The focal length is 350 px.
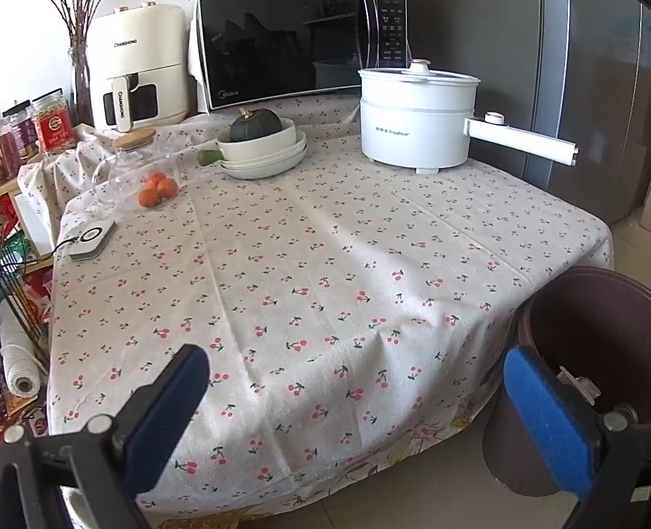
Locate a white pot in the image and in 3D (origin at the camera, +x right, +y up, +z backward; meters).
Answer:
(417, 124), at (0.153, 0.238, -0.550)

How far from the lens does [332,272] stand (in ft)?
1.299

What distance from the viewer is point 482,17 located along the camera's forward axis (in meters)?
0.613

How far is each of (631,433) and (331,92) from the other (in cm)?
81.0

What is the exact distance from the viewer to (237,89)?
0.621 meters

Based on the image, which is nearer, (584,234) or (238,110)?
(584,234)

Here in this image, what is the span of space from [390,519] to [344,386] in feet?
1.041

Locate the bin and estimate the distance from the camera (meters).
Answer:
(629, 324), 0.361 meters

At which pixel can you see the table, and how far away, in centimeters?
(342, 261), 41.1 centimeters

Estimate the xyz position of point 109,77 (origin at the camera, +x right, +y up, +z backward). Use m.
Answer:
(-0.476, 0.391, -0.574)

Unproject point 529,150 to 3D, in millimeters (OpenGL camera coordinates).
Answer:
(341, 191, -498)

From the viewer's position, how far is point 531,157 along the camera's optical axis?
0.653 meters

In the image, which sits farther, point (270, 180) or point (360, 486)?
point (270, 180)

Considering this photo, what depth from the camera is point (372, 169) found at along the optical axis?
62.5cm

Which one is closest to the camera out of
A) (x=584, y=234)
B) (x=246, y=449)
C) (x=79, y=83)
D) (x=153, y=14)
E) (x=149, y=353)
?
(x=246, y=449)

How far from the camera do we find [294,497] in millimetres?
319

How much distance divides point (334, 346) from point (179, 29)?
734 mm

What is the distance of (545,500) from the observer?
381mm

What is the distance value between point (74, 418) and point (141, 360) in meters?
0.093

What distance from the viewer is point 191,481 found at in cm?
22.5

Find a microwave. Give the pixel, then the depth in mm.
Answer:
(302, 43), 615 mm
